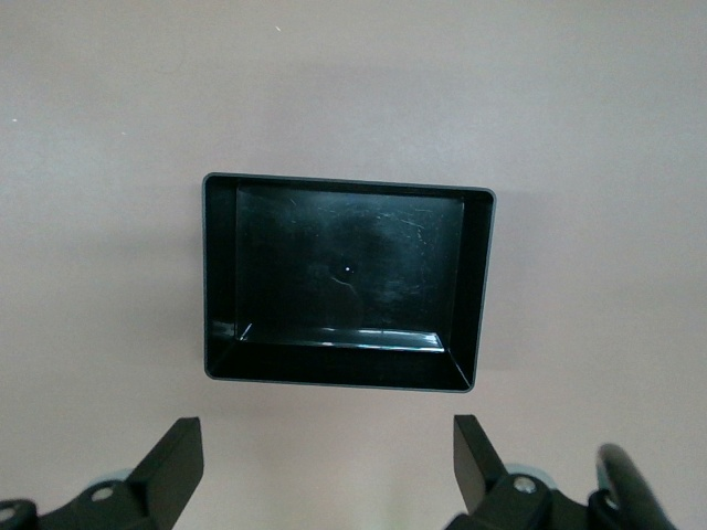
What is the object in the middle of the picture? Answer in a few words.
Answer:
An empty black plastic tray
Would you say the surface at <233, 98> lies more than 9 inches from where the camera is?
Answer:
yes
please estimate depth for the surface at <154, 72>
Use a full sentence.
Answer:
The surface at <154, 72> has a depth from the camera of 21.3 inches.
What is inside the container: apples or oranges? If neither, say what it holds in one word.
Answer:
Nothing
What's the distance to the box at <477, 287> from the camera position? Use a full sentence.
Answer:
The estimated depth of the box at <477, 287> from the camera is 19.9 inches.
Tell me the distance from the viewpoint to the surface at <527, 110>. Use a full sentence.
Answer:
The depth at the surface at <527, 110> is 21.4 inches.
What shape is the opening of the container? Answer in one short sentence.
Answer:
It is a rectangle with rounded corners.
